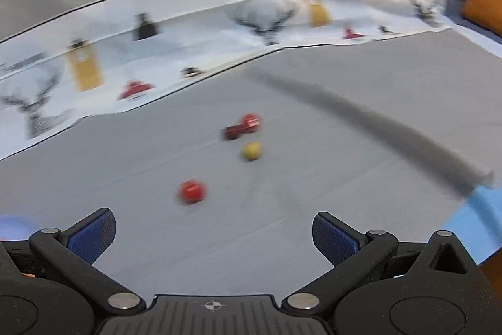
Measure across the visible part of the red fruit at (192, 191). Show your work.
Physical size ≈ 3.3 cm
Edges: (180, 191), (205, 191)
Size in pixels = 205 - 180 = 25 px
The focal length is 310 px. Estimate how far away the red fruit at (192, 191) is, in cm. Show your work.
Distance = focal length * physical size / size in pixels = 310 * 3.3 / 25 = 40.9 cm
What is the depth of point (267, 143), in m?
0.460
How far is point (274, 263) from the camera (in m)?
0.297
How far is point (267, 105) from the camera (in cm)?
53.8
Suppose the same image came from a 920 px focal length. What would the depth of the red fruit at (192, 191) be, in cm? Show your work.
Distance = focal length * physical size / size in pixels = 920 * 3.3 / 25 = 121.4 cm
